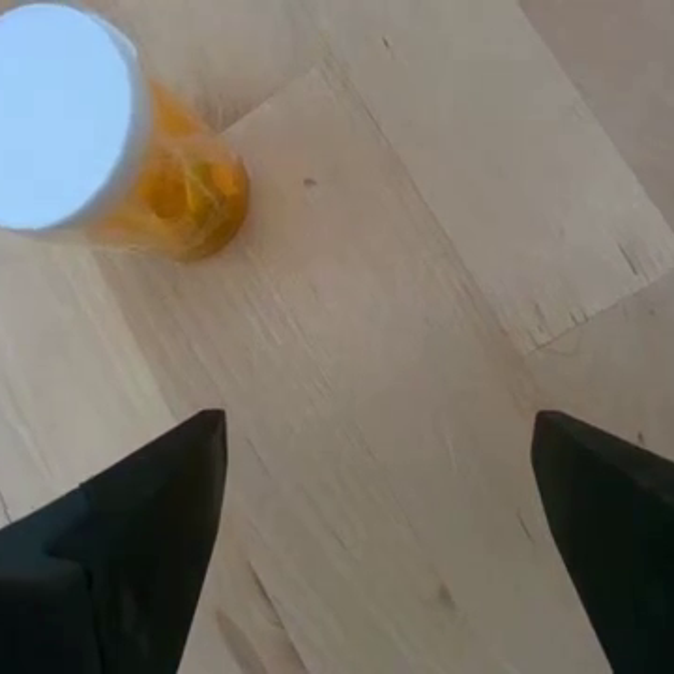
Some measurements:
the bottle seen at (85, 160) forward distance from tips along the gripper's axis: 23 mm
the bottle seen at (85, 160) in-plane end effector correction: 58 mm left, 47 mm up
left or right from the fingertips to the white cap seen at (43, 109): left
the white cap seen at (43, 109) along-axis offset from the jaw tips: 30 mm
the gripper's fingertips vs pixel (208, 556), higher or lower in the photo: higher
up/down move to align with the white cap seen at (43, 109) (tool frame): 56 mm up
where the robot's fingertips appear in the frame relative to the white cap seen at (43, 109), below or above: below
